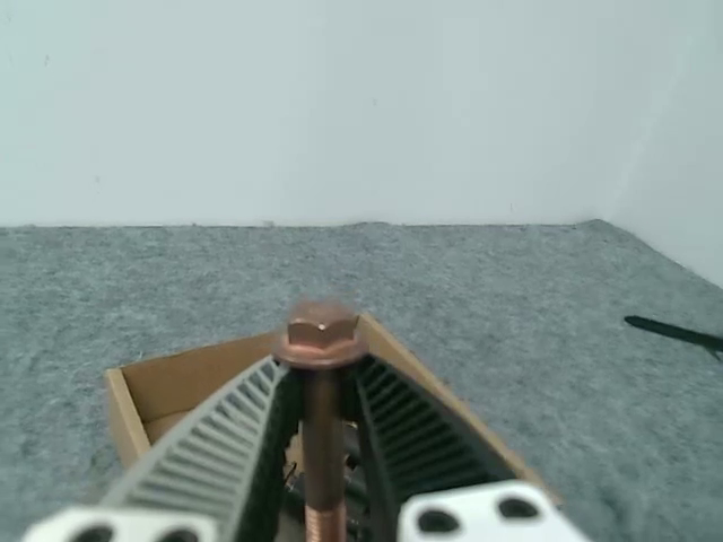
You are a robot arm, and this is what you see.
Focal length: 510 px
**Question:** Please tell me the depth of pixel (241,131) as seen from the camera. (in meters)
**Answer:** Maybe 0.581 meters.

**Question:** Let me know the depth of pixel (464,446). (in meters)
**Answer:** 0.086 meters from the camera.

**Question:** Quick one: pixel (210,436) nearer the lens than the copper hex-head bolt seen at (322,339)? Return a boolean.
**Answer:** true

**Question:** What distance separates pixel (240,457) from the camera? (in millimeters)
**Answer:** Estimated at 84 millimeters.

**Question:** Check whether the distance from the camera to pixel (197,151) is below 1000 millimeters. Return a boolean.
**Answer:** true

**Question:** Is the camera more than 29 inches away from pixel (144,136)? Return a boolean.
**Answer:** false

